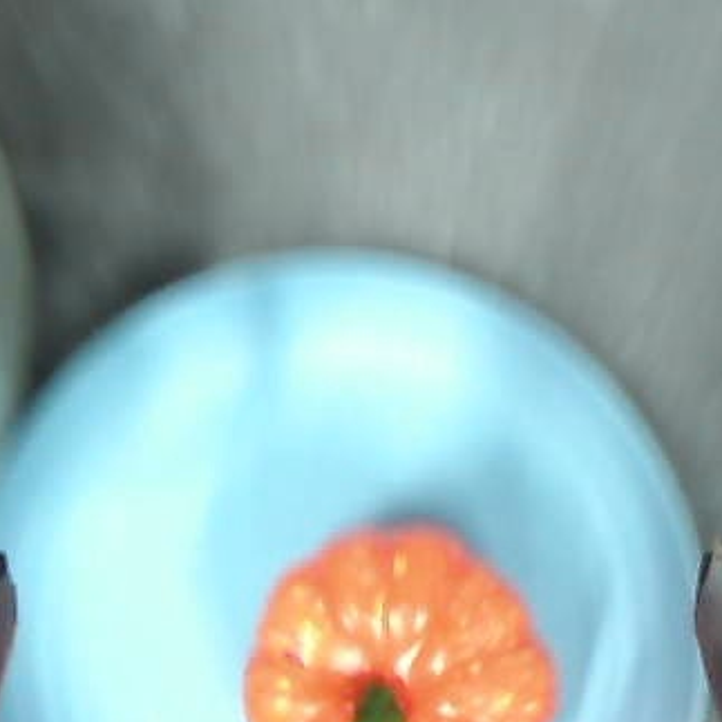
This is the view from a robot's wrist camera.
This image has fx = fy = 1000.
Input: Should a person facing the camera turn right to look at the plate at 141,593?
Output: Yes
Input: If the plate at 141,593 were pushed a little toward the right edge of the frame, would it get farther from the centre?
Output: No
